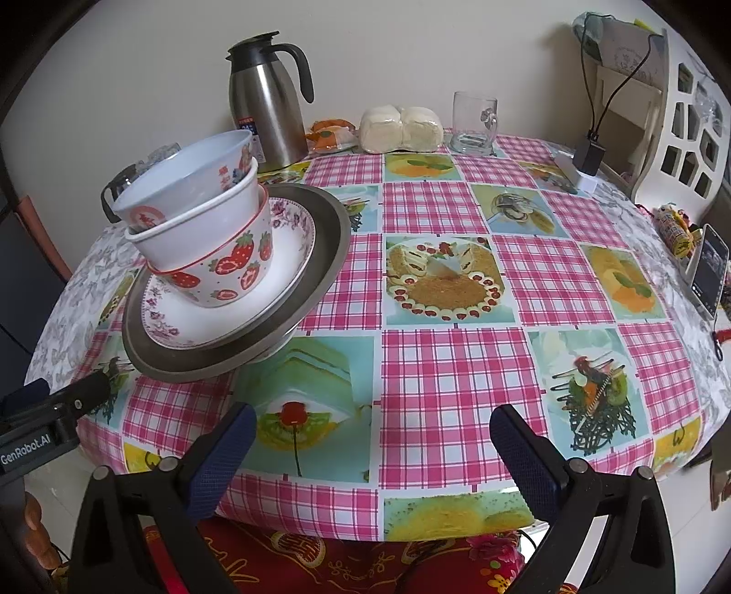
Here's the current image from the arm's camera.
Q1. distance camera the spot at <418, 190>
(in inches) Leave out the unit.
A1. 13.9

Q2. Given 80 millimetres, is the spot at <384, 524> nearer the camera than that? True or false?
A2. false

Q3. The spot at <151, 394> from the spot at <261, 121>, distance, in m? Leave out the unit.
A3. 0.445

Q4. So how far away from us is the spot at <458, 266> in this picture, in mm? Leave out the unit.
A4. 266

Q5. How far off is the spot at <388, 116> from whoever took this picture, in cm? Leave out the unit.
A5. 38.5

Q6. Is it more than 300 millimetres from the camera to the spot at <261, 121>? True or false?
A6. true

